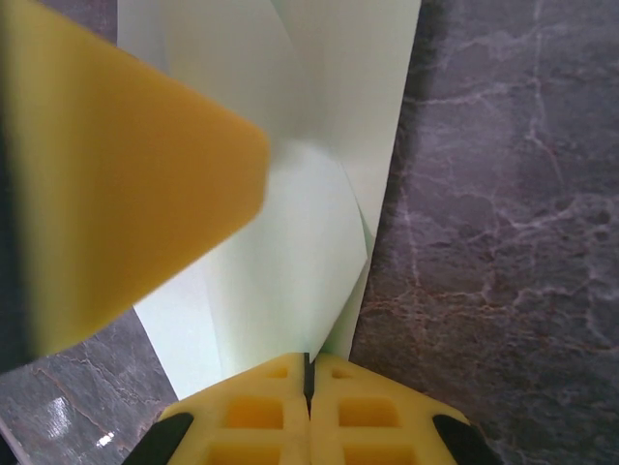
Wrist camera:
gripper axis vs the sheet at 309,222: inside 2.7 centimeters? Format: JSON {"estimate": false}
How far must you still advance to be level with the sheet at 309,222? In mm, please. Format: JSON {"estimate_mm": 6}
